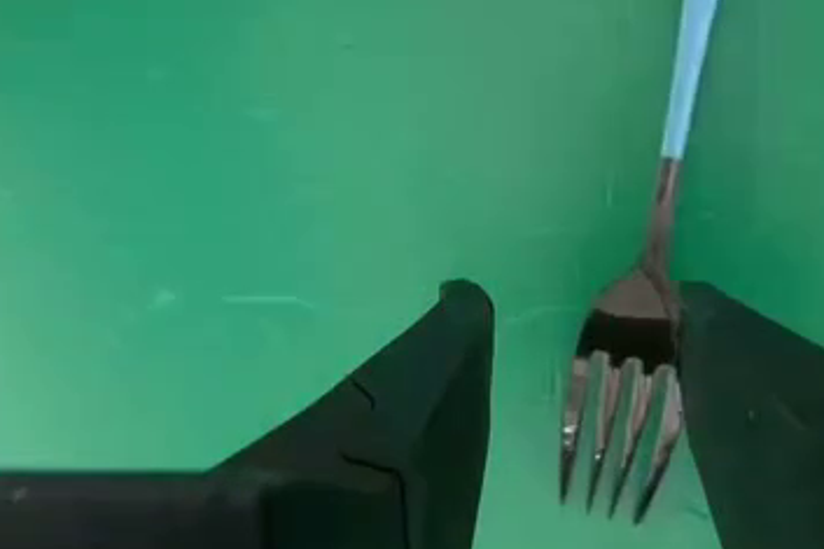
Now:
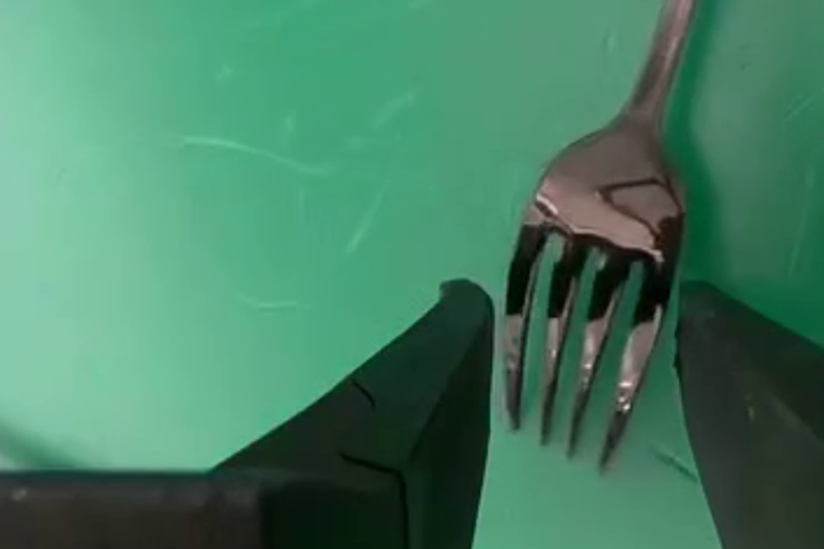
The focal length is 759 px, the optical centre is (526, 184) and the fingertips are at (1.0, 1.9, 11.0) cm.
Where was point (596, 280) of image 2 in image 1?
[629, 391]
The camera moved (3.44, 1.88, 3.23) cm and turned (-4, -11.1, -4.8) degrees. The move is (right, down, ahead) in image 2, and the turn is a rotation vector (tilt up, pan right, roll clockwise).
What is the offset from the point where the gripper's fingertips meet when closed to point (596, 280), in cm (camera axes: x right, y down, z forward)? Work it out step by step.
In image 1: (629, 391)
Lens distortion: small
Corrected for the turn = (629, 391) rotated by (4, 11.1, 4.8) degrees = (765, 357)
Disparity in x = 765 - 596 = 169 px
Pixels from centre = 765 - 526 = 239 px
Depth = (focal length * move right - pixels from centre * move ahead) / disparity = (759 * 3.44 - 239 * 3.23) / 169 = (2610.96 - 771.97) / 169 = 1838.99 / 169 = 10.9 cm
Right of the camera = (x - centre x) * depth / focal length = (596 - 526) * 10.9 / 759 = 1.0 cm
Down from the camera = (y - centre y) * depth / focal length = (280 - 184) * 10.9 / 759 = 1.4 cm
From the fingertips = (right, down, depth) - fingertips = (1.0, 1.4, 10.9) - (1.0, 1.9, 11.0) = (0.0, -0.5, -0.1) cm
Between the fingers? yes
